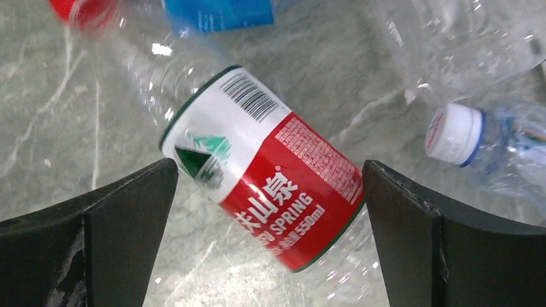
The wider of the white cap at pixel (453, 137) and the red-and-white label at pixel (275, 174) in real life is the red-and-white label.
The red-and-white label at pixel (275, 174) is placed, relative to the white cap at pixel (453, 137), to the left in this shot.
